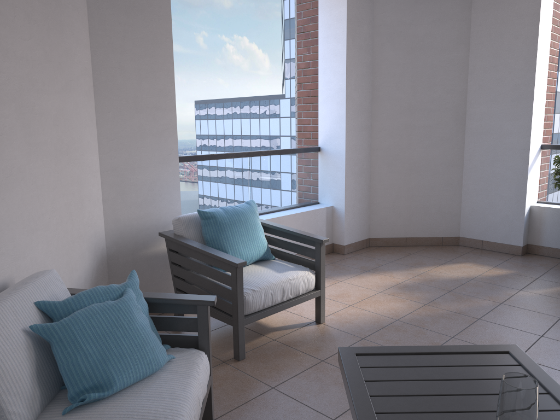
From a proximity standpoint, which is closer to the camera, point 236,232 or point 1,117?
point 1,117

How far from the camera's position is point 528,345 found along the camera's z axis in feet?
9.65

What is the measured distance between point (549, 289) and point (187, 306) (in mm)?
3152

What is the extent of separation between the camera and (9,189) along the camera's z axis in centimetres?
203

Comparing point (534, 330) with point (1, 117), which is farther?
point (534, 330)

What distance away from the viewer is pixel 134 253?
3303mm

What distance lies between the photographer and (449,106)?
5069 mm

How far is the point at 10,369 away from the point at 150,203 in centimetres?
189

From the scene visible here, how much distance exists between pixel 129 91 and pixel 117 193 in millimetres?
672

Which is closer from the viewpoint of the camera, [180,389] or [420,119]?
[180,389]

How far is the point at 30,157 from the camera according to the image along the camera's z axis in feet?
7.26

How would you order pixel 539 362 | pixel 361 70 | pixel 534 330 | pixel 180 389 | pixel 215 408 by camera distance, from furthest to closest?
pixel 361 70 > pixel 534 330 > pixel 539 362 > pixel 215 408 > pixel 180 389

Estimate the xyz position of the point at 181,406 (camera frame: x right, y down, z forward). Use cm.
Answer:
(-34, 68, 167)

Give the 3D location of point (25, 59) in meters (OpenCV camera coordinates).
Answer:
(-1.14, -0.68, 2.18)

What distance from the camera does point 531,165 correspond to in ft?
15.7

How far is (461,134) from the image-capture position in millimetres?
5119

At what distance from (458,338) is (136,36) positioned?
111 inches

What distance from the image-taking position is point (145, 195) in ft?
10.9

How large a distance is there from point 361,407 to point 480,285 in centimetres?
288

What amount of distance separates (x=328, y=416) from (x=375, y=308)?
1419 millimetres

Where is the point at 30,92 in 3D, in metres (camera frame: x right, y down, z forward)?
(-1.14, -0.54, 2.22)

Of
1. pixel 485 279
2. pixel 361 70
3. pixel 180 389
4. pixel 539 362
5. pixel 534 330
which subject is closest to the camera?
pixel 180 389

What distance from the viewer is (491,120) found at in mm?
4909
